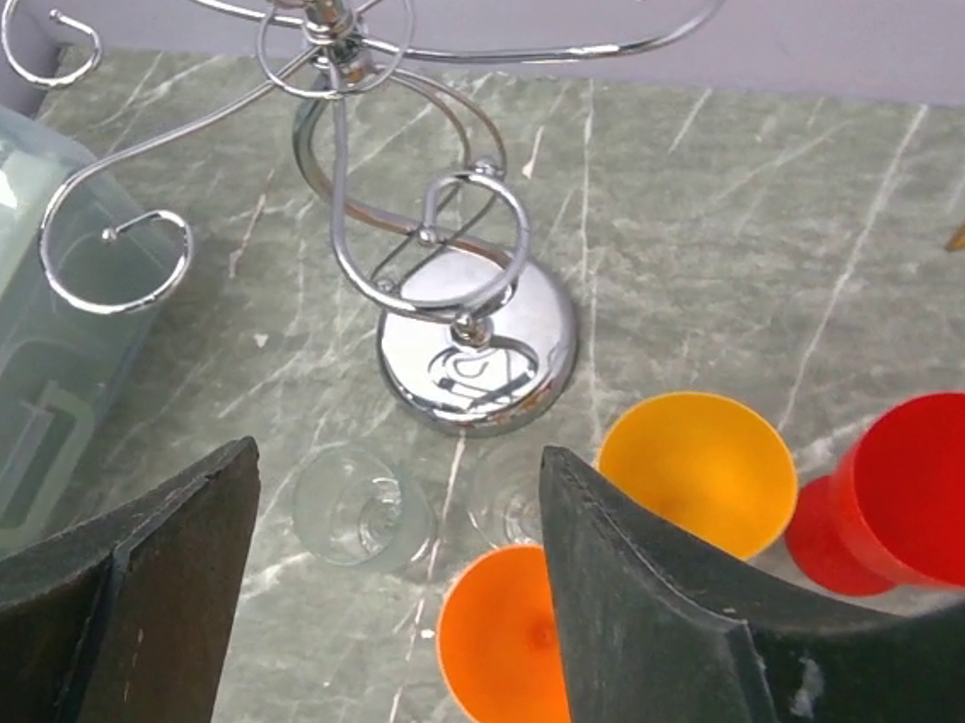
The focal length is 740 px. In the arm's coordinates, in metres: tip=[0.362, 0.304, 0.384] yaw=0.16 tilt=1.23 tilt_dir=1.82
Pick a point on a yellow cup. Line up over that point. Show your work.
Yellow cup: at (698, 461)
Spot straight below the gripper: (560, 579)
Gap right in the image ≈ 0.083 m
Gap up in the image ≈ 0.049 m
Image right, in the arm's axes = (cos(yaw), sin(yaw)) = (cos(0.16), sin(0.16)) = (0.987, 0.159)
Image up, in the arm's axes = (-sin(yaw), cos(yaw)) = (-0.159, 0.987)
Move = gap right · image right + gap up · image up = 0.083 · (0.987, 0.159) + 0.049 · (-0.159, 0.987) = (0.074, 0.062) m
Goal = tip + move = (0.362, 0.304) + (0.074, 0.062) = (0.436, 0.366) m
Distance to move = √(0.074² + 0.062²) = 0.097 m
Lined up before moving (within 0.02 m)? 0.097 ≥ 0.02, so no
